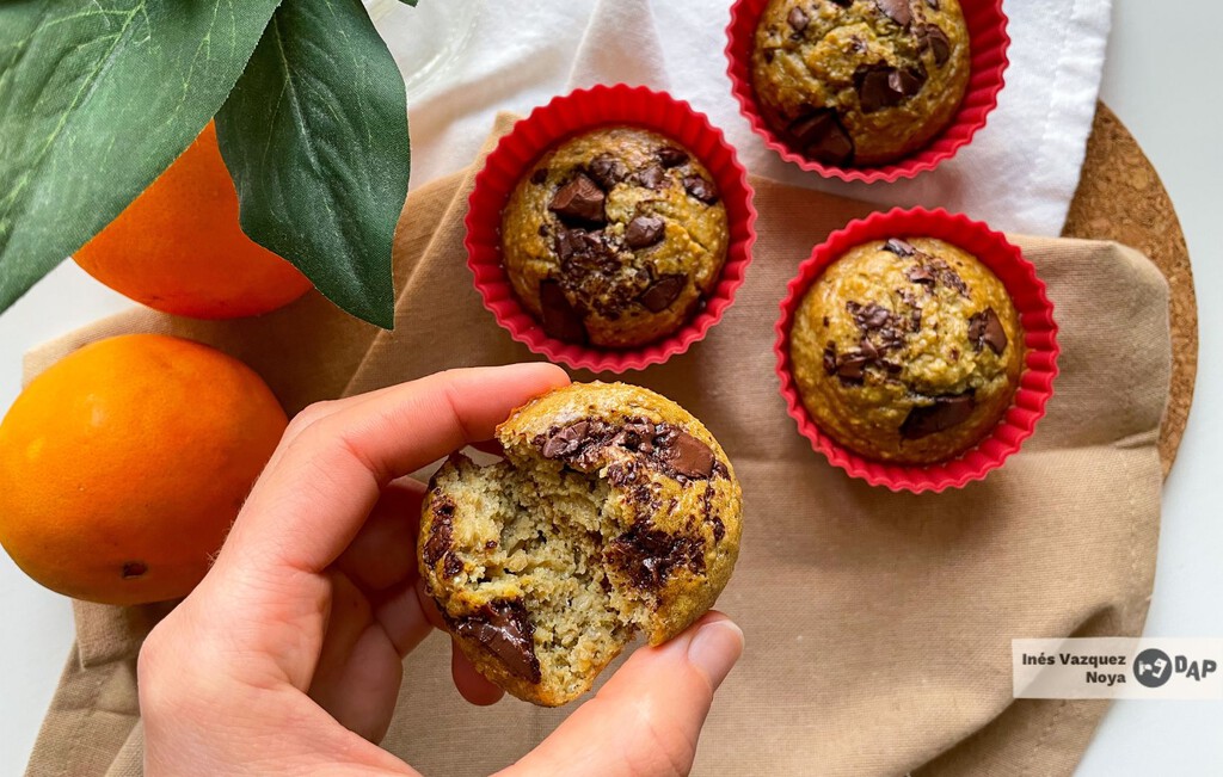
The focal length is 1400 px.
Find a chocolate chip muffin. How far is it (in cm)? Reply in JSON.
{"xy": [579, 536], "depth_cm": 28.3}
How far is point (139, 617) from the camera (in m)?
0.349
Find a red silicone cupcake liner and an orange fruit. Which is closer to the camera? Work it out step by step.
Red silicone cupcake liner: pixel (563, 128), depth ≈ 34.7 cm
Orange fruit: pixel (191, 247), depth ≈ 30.9 cm
Comparison: 30.9 < 34.7
Closer to the camera: orange fruit
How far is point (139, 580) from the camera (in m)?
0.316
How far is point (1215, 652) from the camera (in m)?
0.362
